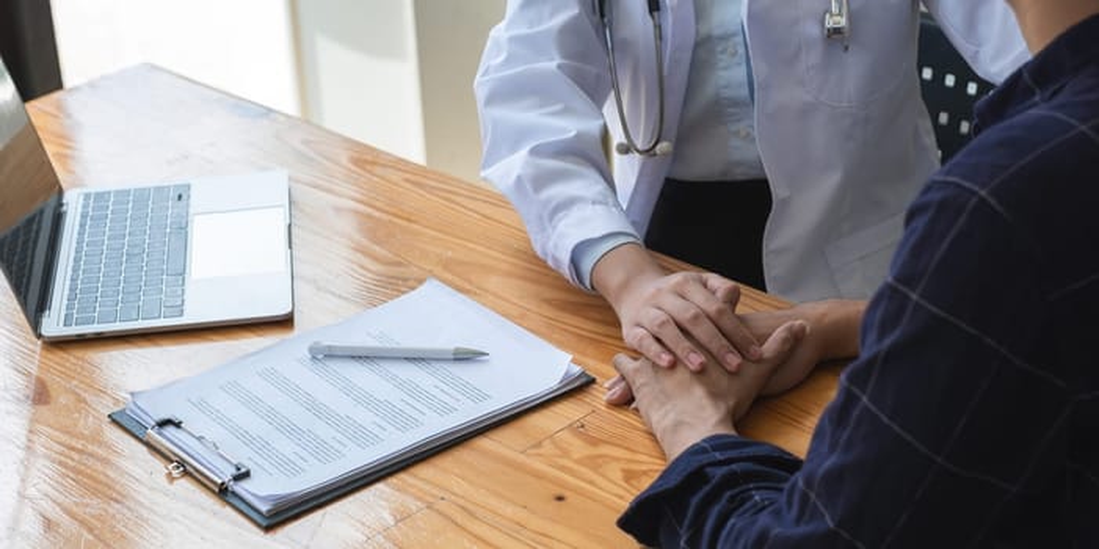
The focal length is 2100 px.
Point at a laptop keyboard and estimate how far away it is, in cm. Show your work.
Position in the image: (129, 256)
Opposite edges: (97, 323), (162, 187)
Size in the image = sqrt((162 - 97)^2 + (323 - 187)^2) = 151 px
True size ≈ 12.6 cm
Distance = focal length * true size / size in the image = 2100 * 12.6 / 151 = 175.2 cm
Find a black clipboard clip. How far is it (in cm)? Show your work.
Position in the image: (187, 463)
Opposite edges: (146, 430), (242, 479)
Size in the image = sqrt((242 - 146)^2 + (479 - 430)^2) = 108 px
True size ≈ 7.6 cm
Distance = focal length * true size / size in the image = 2100 * 7.6 / 108 = 147.8 cm
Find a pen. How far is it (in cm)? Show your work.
Position in the image: (394, 352)
Opposite edges: (309, 349), (488, 355)
Size in the image = sqrt((488 - 309)^2 + (355 - 349)^2) = 179 px
True size ≈ 13.5 cm
Distance = focal length * true size / size in the image = 2100 * 13.5 / 179 = 158.4 cm
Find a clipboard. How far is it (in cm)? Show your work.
Position in the image: (323, 498)
Opposite edges: (168, 469), (591, 380)
Size in the image = sqrt((591 - 168)^2 + (469 - 380)^2) = 432 px
True size ≈ 30.4 cm
Distance = focal length * true size / size in the image = 2100 * 30.4 / 432 = 147.8 cm
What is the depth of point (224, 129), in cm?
200.7
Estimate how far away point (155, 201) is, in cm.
184.4
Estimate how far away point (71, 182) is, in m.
1.890
